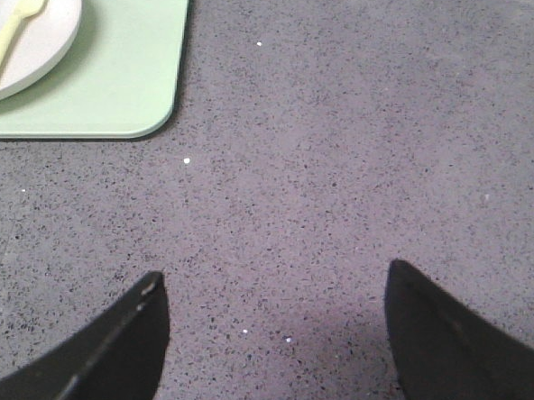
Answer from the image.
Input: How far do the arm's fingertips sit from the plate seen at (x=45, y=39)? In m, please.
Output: approximately 0.409 metres
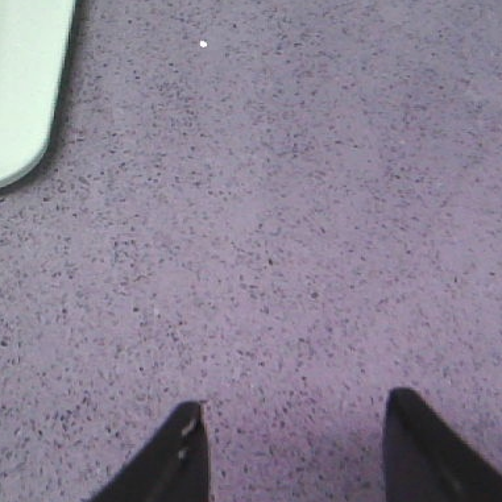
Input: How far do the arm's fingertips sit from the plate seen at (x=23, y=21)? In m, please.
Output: approximately 0.324 metres
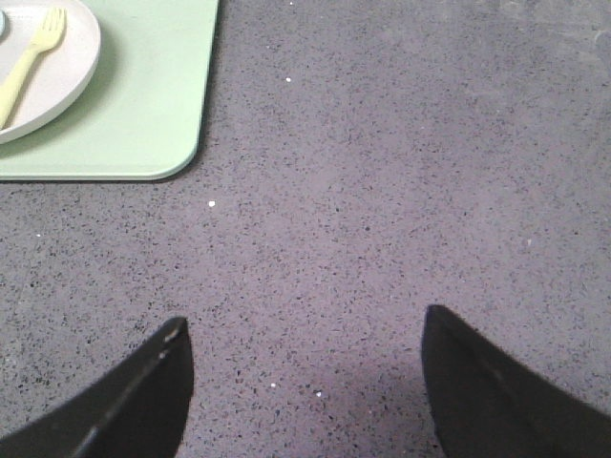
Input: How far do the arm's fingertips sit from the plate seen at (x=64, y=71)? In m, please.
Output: approximately 0.412 metres
